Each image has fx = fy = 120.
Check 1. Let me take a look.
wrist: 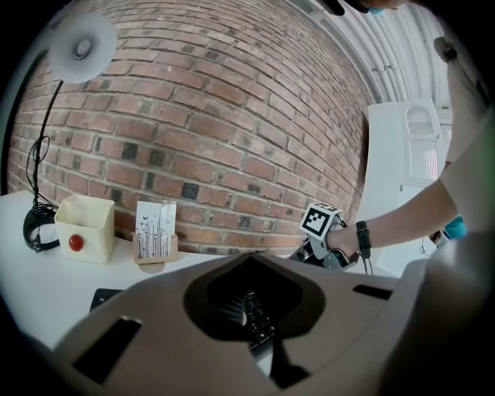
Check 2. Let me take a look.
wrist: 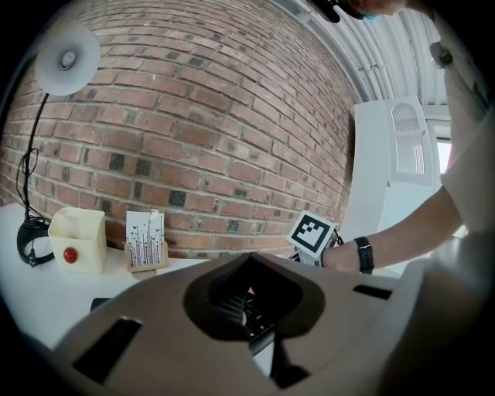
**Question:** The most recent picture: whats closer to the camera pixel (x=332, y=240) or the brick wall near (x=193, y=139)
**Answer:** pixel (x=332, y=240)

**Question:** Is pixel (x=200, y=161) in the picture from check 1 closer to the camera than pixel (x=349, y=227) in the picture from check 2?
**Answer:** yep

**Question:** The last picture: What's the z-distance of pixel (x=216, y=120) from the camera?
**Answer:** roughly 11.3 inches

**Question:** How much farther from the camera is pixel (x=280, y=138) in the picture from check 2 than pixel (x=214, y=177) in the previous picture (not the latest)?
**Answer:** 3.8 inches

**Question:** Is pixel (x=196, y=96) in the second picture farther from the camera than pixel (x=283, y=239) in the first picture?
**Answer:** nope

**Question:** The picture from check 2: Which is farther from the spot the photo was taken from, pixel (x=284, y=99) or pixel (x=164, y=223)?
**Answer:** pixel (x=284, y=99)

